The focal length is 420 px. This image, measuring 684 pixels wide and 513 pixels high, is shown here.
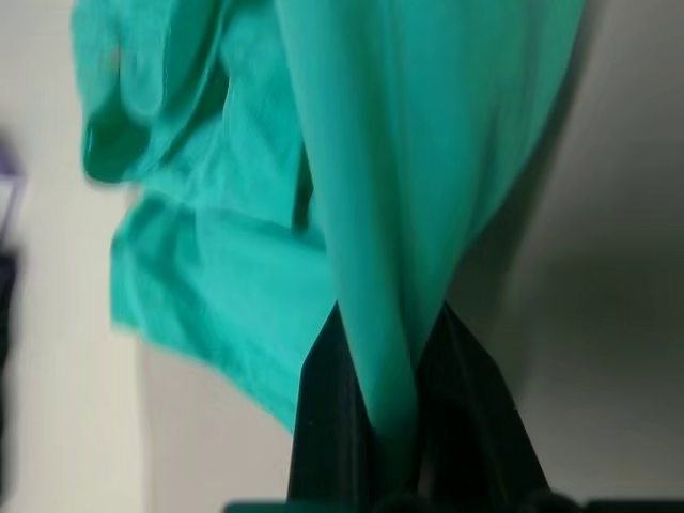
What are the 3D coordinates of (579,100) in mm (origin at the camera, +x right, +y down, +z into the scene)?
(57, -37, 99)

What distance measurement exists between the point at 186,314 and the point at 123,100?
102 millimetres

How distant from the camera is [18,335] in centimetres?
36.5

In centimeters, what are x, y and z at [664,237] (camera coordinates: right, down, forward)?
(7.0, -0.4, 8.9)

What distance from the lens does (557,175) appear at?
101mm

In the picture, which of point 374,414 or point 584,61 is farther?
point 584,61

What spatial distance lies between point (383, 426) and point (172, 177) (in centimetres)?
16.2

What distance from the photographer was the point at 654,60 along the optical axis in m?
0.092

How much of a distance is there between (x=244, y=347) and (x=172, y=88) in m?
0.109

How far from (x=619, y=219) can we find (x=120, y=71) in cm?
20.1

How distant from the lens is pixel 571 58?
0.315 ft

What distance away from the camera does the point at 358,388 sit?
0.062m

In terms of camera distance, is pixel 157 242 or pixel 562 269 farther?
pixel 157 242

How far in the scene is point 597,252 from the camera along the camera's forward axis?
9.7 centimetres

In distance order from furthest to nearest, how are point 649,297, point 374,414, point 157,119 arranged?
point 157,119 → point 649,297 → point 374,414

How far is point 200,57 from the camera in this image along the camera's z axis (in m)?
0.165

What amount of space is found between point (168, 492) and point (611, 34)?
0.812 ft

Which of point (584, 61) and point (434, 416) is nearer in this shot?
point (434, 416)

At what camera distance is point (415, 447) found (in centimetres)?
6.4

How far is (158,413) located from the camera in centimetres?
22.0

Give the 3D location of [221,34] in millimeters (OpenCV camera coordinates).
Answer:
(-42, -81, 155)

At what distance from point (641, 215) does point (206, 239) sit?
0.149 metres

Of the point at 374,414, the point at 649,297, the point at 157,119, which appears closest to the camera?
the point at 374,414
